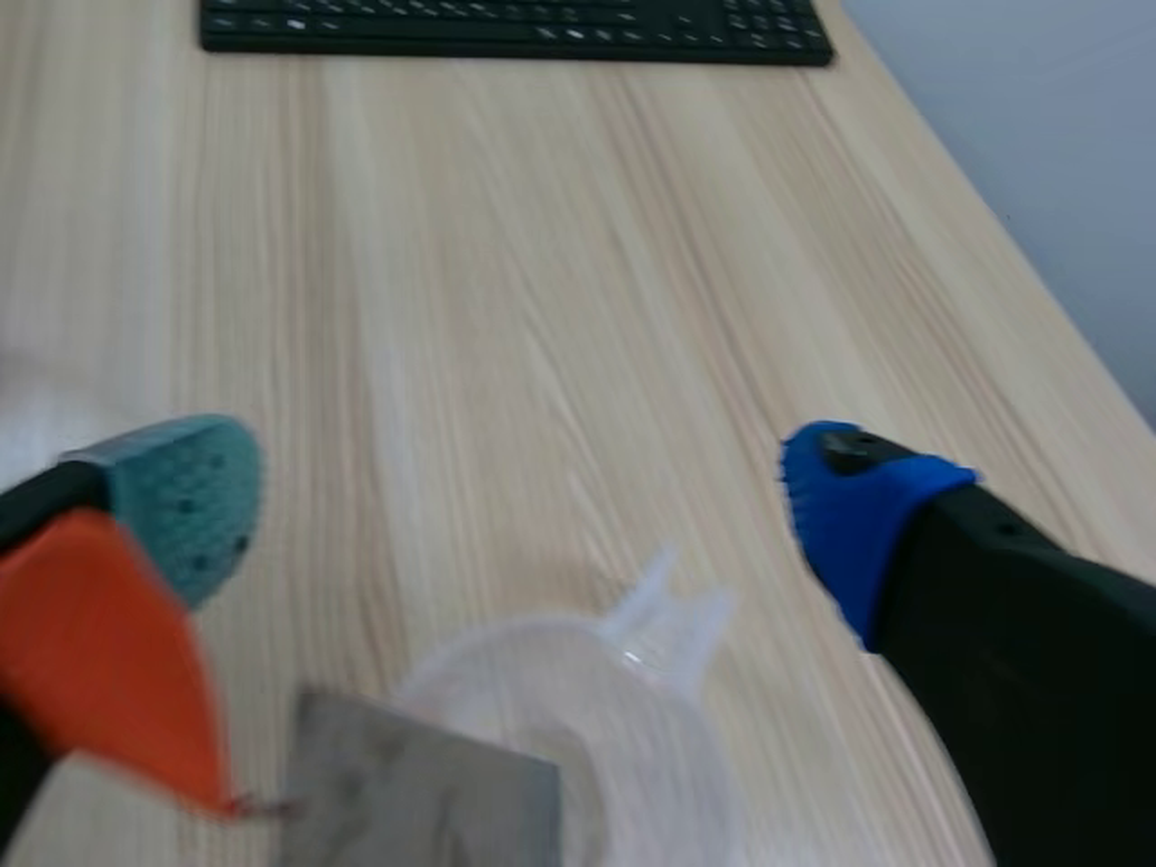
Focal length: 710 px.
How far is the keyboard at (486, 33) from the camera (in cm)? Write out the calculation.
Physical size ≈ 40.3 cm
Endpoints: (201, 33), (826, 33)
Size in pixels = 826 - 201 = 625 px
Depth = focal length × physical size / size in pixels = 710 × 40.3 / 625 = 45.8 cm
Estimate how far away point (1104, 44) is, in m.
0.522
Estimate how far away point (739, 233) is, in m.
0.396
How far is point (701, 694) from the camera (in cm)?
26.6
